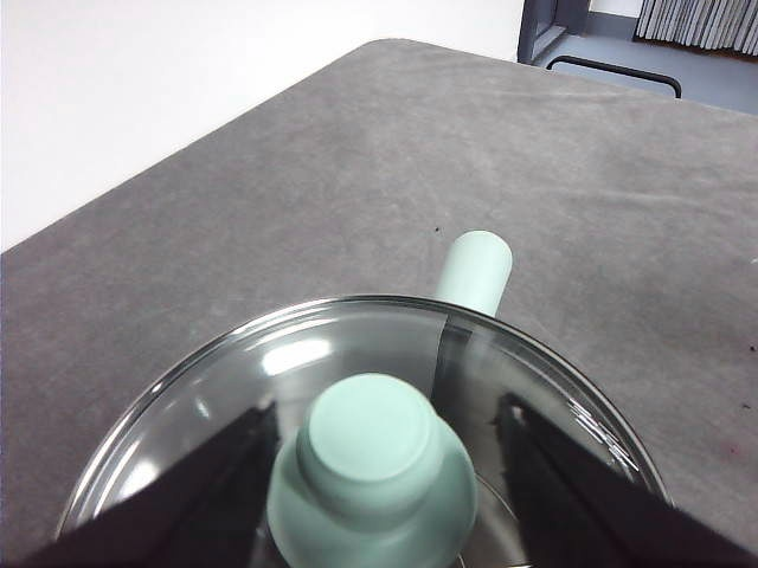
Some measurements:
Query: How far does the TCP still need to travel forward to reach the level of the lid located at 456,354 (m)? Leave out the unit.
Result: 0.070
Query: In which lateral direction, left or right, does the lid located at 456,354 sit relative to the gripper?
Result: right
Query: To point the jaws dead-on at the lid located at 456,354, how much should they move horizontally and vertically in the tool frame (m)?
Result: right 0.024 and down 0.022
